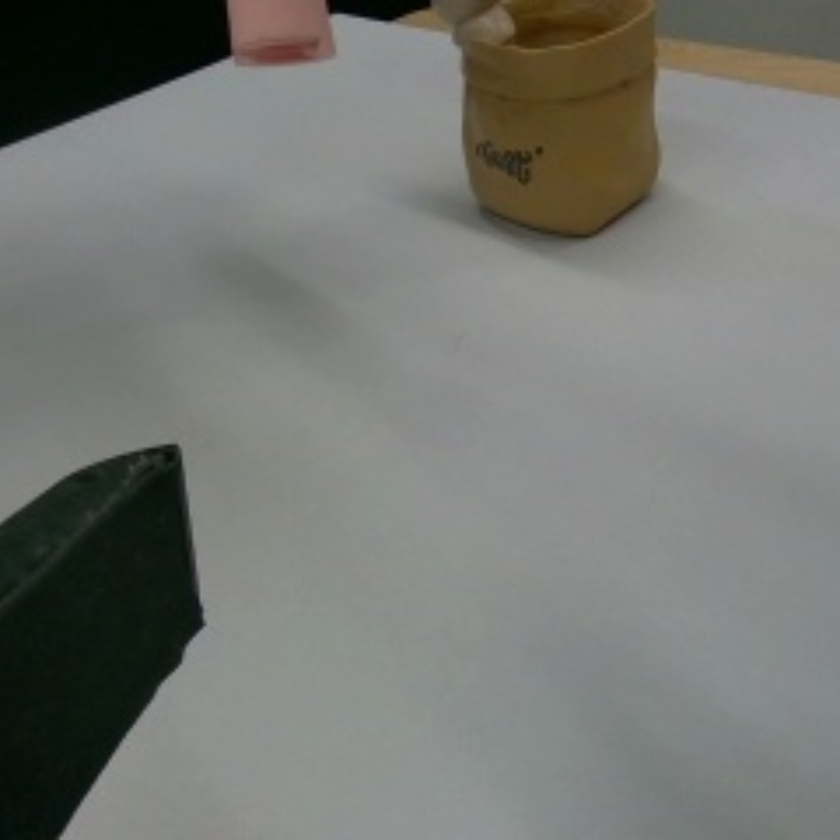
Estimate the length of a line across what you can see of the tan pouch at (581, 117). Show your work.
Physical span ≈ 7.6 cm
Endpoints: (463, 117), (652, 117)
Apparent span = 652 - 463 = 189 px
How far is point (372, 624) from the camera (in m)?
0.19
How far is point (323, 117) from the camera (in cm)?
48.1
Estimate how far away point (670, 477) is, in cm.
21.3
